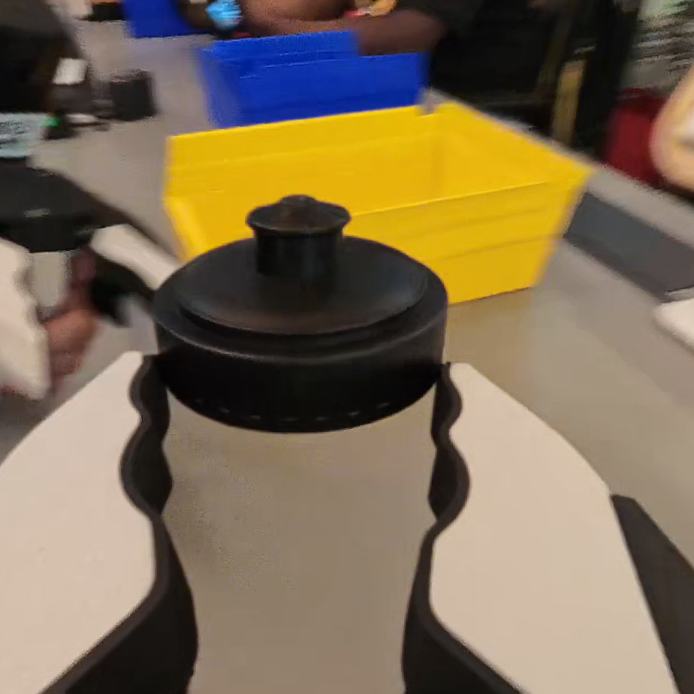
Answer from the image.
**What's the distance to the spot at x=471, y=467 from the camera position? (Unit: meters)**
Approx. 0.095 m.

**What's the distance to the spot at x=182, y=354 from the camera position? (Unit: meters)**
Approx. 0.117 m.

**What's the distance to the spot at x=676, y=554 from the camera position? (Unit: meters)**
Approx. 0.081 m.

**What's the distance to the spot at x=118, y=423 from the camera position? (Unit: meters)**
Approx. 0.099 m.

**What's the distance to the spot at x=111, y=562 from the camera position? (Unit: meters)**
Approx. 0.073 m.

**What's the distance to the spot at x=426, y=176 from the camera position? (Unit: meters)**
Approx. 0.673 m.

